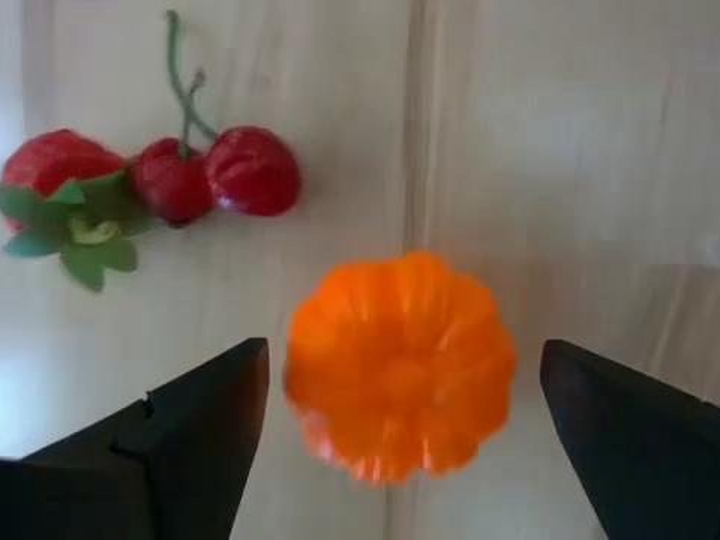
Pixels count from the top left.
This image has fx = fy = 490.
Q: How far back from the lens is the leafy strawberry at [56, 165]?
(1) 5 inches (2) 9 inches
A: (1) 5 inches
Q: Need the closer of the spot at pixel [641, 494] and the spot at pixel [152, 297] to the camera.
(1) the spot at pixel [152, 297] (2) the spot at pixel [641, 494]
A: (2) the spot at pixel [641, 494]
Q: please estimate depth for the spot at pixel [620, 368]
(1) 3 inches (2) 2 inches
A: (1) 3 inches
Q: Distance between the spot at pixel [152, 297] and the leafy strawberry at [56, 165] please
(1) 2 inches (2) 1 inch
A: (1) 2 inches
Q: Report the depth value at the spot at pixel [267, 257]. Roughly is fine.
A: 5 inches
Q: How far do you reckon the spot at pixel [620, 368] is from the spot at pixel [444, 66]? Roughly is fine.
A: 3 inches
